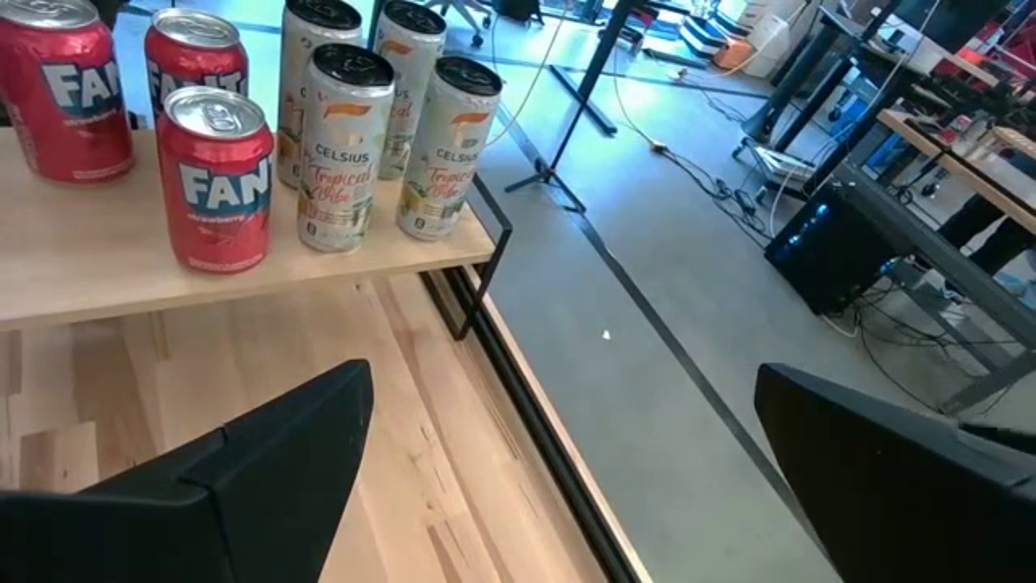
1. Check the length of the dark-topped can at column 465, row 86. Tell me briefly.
I make the dark-topped can at column 465, row 86 about 15.8 centimeters.
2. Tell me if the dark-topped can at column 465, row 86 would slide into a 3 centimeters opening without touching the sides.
no
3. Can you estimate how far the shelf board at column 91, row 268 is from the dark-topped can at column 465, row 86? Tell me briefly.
About 28.8 centimeters.
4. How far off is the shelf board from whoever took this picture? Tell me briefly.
About 35.3 centimeters from the camera.
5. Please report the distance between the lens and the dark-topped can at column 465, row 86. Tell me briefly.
39.2 centimeters from the camera.
